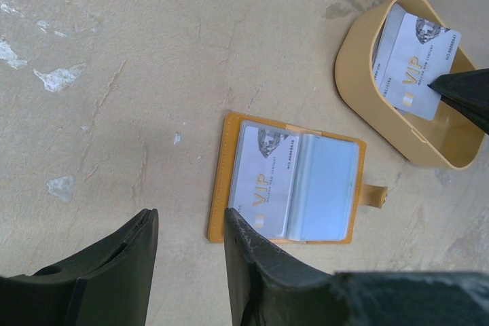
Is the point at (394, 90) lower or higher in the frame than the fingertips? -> higher
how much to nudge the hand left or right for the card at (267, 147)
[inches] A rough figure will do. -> 2 in to the right
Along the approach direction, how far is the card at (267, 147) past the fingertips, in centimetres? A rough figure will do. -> roughly 9 cm
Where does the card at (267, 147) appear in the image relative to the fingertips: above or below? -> above
